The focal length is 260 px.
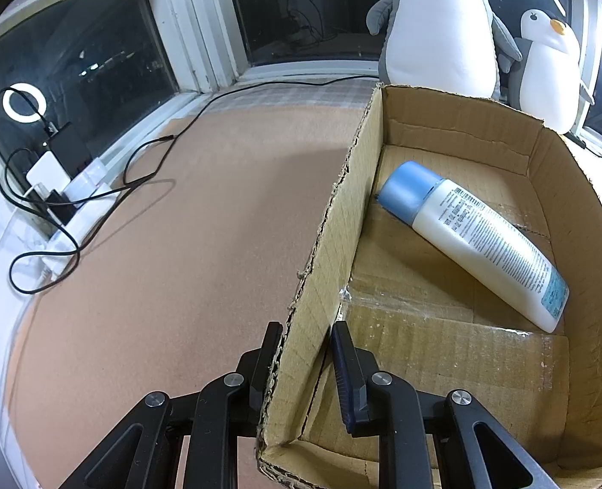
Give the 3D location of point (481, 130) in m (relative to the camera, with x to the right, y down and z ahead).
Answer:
(0.162, -0.107, 0.180)

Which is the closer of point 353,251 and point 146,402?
point 146,402

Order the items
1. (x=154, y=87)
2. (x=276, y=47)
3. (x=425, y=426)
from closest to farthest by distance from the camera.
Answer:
(x=425, y=426), (x=154, y=87), (x=276, y=47)

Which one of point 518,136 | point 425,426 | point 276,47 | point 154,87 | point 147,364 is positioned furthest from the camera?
point 276,47

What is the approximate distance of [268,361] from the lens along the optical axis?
81mm

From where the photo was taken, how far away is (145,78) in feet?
1.161

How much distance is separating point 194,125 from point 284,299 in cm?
33.1

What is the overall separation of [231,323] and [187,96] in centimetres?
48.6

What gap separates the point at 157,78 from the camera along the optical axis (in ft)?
1.242

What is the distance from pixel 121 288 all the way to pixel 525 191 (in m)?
0.360

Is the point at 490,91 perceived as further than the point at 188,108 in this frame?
No

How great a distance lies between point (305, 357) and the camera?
0.089 metres

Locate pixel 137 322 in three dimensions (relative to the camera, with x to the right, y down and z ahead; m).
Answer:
(-0.118, 0.054, 0.157)

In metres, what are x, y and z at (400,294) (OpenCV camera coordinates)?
(0.055, 0.028, 0.137)

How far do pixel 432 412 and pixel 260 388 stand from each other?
5.4 cm

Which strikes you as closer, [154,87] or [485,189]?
[485,189]

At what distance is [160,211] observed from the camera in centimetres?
22.8

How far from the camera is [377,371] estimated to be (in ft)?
0.262

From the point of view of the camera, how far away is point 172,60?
38.2cm

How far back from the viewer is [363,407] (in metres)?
0.066

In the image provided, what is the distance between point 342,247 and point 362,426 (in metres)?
0.080

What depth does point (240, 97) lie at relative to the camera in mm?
402

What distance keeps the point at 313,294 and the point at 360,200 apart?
8.0cm
